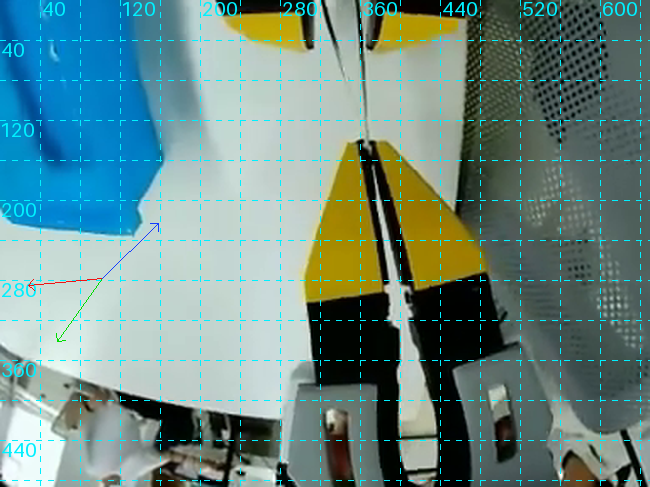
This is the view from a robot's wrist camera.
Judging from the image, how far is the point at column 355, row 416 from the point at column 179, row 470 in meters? 2.01 meters
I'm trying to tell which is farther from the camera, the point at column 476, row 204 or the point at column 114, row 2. the point at column 476, row 204
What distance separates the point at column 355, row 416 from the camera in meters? 0.09 meters
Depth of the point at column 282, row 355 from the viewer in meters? 0.38 meters
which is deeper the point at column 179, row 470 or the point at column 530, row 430 the point at column 179, row 470
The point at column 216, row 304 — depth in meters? 0.31 meters
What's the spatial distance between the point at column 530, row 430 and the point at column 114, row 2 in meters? 0.22 meters
